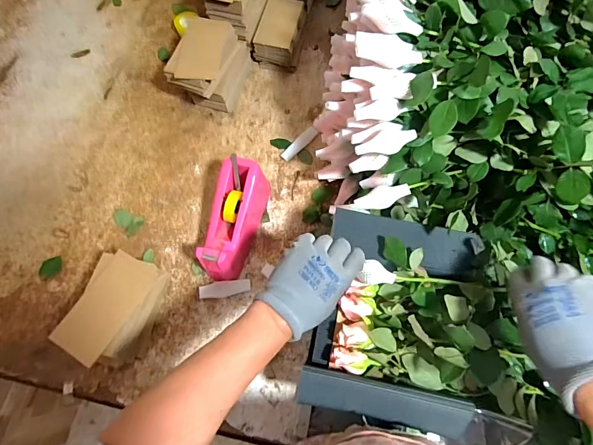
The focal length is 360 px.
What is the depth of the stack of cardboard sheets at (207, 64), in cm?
72.3
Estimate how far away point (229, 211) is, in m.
0.591
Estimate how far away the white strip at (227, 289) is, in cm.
62.5
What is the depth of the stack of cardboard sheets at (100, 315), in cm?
56.4
